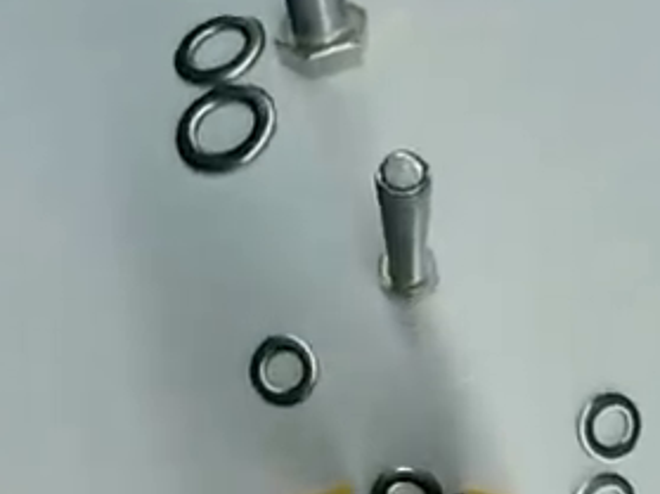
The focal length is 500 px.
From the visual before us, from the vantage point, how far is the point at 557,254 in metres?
0.133

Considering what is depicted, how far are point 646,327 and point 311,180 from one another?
0.360 feet

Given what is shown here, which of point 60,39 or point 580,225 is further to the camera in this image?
point 60,39

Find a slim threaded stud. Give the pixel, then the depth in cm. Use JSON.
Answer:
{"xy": [400, 218], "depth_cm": 9.1}

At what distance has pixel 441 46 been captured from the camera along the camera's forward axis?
16.4 cm

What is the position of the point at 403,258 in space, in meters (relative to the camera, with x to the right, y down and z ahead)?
(0.016, 0.003, 0.111)

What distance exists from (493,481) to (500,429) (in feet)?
0.047

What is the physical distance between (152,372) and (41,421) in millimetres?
49

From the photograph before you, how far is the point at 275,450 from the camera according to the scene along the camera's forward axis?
0.127 m

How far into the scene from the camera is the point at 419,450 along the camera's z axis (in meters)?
0.121

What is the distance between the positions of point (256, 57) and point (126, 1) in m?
0.090

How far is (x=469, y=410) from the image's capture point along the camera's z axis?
0.123m

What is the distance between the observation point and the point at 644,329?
0.122 metres

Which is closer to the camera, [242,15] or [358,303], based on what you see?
[358,303]

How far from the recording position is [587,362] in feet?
0.399

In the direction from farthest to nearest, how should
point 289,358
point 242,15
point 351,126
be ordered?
point 242,15 > point 351,126 > point 289,358

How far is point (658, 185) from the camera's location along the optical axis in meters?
0.135

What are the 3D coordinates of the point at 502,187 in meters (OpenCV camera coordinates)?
(0.051, -0.018, 0.143)
